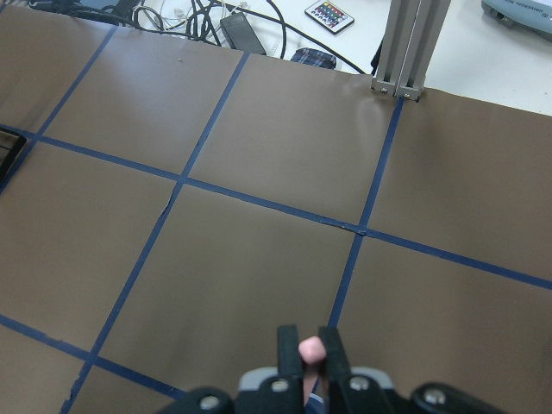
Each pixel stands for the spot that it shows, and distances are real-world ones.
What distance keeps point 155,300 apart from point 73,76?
15.58 inches

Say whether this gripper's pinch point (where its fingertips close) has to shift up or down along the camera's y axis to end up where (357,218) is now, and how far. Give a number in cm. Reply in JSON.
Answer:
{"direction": "up", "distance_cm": 4.4}

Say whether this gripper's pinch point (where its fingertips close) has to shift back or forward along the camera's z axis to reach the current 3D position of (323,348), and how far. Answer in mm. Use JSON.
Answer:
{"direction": "back", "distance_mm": 22}

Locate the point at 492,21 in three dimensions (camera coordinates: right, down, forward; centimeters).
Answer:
(37.7, -32.7, 70.2)

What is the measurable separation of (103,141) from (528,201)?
1.836 feet

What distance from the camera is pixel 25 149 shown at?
571 millimetres

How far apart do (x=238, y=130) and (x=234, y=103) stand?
5.0 cm

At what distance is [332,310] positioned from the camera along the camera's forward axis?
444 millimetres

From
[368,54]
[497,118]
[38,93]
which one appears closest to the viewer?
[497,118]

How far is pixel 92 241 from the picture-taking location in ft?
1.64

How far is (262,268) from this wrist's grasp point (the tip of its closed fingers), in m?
0.31

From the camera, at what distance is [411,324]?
1.412 ft

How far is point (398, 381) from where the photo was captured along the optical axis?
0.41m

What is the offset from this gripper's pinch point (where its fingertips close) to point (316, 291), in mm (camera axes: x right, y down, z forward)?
(33, 37, 294)

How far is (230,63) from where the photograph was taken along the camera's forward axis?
0.61 meters

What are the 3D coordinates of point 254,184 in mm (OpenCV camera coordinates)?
(-31, -30, 520)

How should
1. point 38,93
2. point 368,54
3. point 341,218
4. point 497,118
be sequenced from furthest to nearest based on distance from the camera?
point 368,54, point 38,93, point 497,118, point 341,218

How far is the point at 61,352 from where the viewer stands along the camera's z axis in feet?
1.46

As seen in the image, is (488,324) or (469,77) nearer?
(488,324)

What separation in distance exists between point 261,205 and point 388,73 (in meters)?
0.24

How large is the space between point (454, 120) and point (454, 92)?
0.14m

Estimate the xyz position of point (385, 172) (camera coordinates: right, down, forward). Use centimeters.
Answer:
(13.7, -4.4, 51.2)

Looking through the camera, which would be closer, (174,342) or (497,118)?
(174,342)

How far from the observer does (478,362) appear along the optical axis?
41.0cm

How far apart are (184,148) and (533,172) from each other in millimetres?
451

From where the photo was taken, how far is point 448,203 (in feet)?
1.60

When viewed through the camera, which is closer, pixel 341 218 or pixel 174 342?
pixel 174 342
